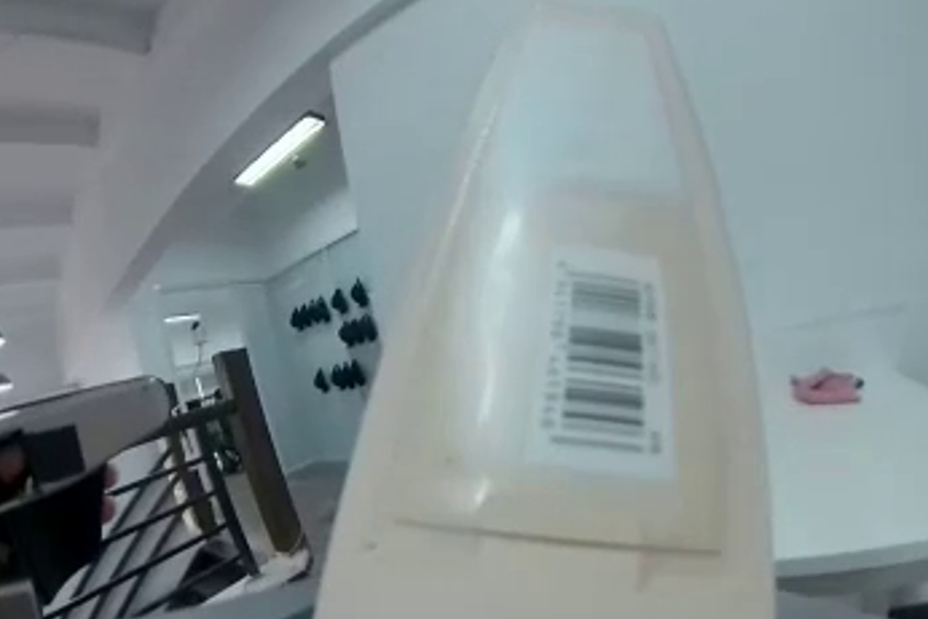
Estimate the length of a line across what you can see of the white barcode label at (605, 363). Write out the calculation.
Real span ≈ 2.6 cm
Endpoints: (543, 363), (666, 363)
Apparent span = 666 - 543 = 123 px
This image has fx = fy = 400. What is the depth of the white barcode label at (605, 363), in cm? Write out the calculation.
Distance = focal length × real span / apparent span = 400 × 2.6 / 123 = 8.5 cm
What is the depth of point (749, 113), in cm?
74.0
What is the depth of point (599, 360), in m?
0.081
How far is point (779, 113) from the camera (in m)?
0.713
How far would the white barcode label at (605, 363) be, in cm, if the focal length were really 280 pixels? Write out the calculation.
Distance = focal length × real span / apparent span = 280 × 2.6 / 123 = 5.9 cm
